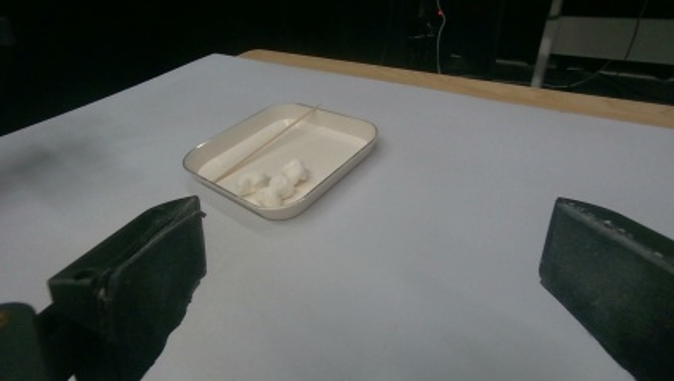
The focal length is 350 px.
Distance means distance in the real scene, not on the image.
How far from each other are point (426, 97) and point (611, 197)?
219 millimetres

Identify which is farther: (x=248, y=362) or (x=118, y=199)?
(x=118, y=199)

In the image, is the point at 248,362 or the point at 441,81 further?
the point at 441,81

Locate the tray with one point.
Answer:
(350,156)

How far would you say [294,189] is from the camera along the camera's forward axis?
0.298 meters

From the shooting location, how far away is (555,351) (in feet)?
0.574

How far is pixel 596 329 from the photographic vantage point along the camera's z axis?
0.239 ft

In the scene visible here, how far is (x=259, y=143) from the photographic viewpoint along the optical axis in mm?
370

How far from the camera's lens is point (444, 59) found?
183.9 cm

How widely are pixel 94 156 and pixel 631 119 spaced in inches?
22.90

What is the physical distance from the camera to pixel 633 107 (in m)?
0.371

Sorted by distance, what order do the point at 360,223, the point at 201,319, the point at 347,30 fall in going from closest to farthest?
the point at 201,319 → the point at 360,223 → the point at 347,30

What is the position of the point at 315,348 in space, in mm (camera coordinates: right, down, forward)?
(-11, 88, 192)

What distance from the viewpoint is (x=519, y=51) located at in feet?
5.299

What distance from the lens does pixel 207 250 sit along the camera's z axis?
0.259 metres

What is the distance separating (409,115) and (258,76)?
0.264 metres

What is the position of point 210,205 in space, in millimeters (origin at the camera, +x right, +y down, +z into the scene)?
(-109, 12, 300)

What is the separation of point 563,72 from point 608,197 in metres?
1.787
